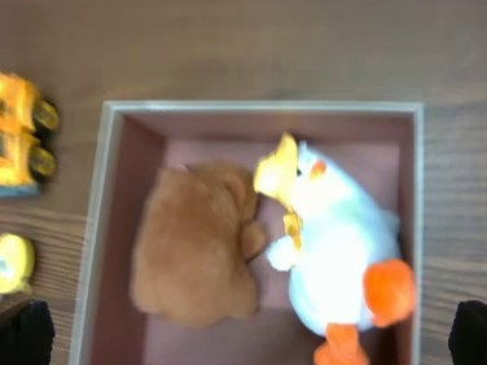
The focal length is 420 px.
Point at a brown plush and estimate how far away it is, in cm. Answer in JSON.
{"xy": [201, 238], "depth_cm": 26.8}
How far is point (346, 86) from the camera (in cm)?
33.8
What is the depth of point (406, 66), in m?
0.329
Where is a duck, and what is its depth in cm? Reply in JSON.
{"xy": [336, 251], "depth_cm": 24.9}
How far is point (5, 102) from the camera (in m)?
0.348
